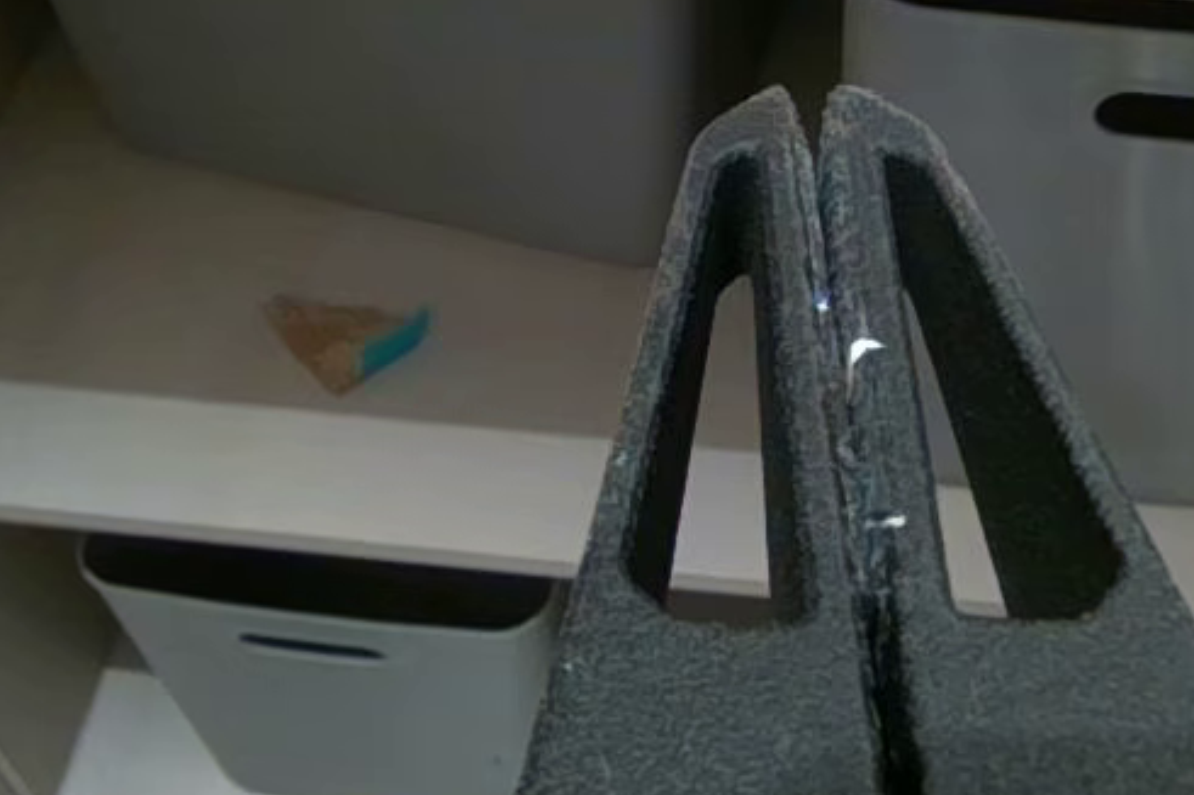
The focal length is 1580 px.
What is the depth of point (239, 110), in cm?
79.7
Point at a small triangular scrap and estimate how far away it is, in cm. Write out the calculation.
Position in the image: (346, 344)
Opposite edges: (277, 339), (407, 354)
Apparent span = sqrt((407 - 277)^2 + (354 - 339)^2) = 131 px
True span ≈ 6.6 cm
Depth = focal length * true span / apparent span = 1580 * 6.6 / 131 = 79.6 cm
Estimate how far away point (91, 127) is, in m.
0.88
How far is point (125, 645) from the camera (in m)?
1.09
